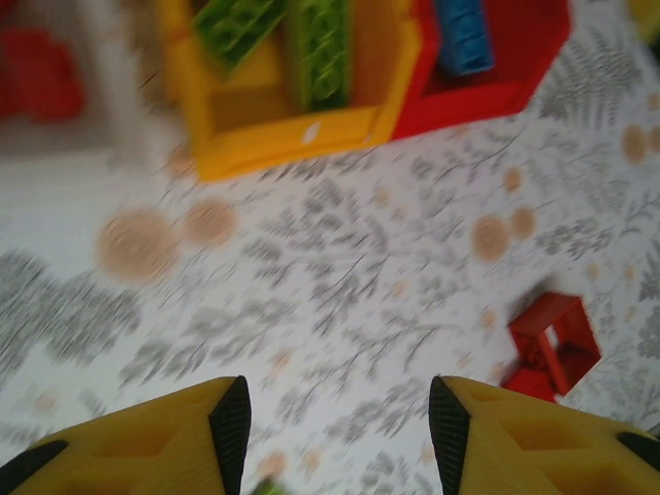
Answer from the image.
Sweeping the red lego at (567, 340) away from the blue lego at (466, 54) means moving it which way in the image, right or left?
Right
A vertical line sweeps across the photo from right to left. Which does it reach last, the red lego at (567, 340) or the blue lego at (466, 54)?
The blue lego
Which is safer from a crop that removes the bottom part of the photo, the red lego at (567, 340) or the blue lego at (466, 54)?
The blue lego
